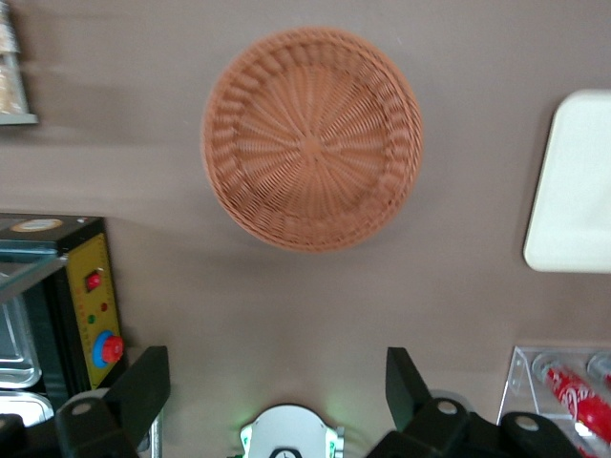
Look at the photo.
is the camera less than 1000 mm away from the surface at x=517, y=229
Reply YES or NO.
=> YES.
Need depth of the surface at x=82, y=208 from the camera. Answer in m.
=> About 0.586 m.
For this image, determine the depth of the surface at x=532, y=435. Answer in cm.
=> About 9.1 cm.
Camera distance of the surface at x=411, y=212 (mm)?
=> About 573 mm.
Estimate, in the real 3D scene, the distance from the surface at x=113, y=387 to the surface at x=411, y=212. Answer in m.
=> About 0.516 m.
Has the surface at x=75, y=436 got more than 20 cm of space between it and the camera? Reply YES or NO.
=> NO.
